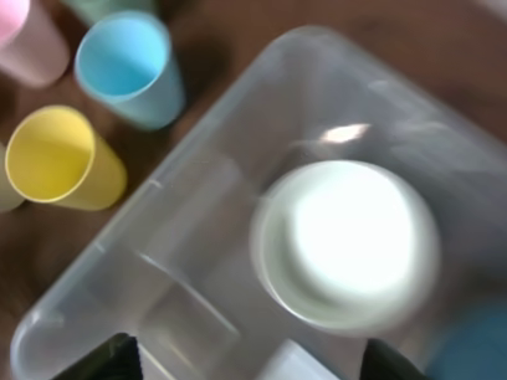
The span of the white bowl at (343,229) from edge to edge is 13.1 centimeters.
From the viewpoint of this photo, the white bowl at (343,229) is 31.6 centimeters away.
